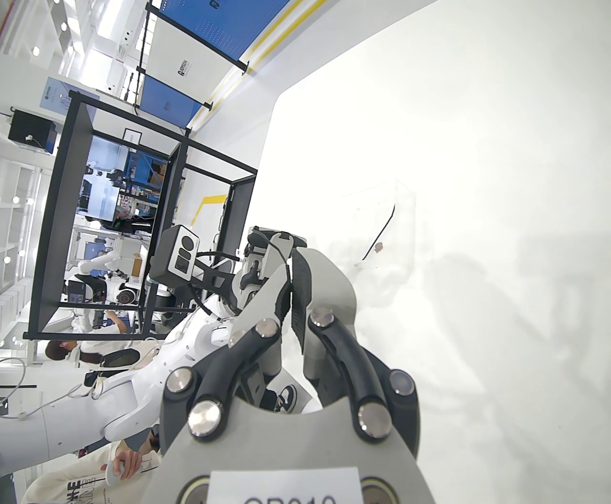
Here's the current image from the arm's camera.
Measured from the camera, pixel (x=520, y=209) is 195 mm away.
A string stretched from the tabletop @ (x=500, y=119) to the black strip @ (x=384, y=227) would measure 167 mm.
The range from the camera to pixel (x=288, y=219) is 479 mm.
For the black strip @ (x=384, y=227) versus pixel (x=454, y=226), closer to the camera is pixel (x=454, y=226).
The distance from the camera to the tabletop @ (x=500, y=119) is 217 mm.
